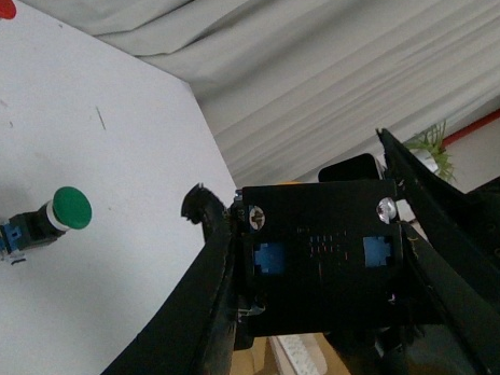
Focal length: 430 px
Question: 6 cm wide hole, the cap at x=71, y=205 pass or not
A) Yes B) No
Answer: A

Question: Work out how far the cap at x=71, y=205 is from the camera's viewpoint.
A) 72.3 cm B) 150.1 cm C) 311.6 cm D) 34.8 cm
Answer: D

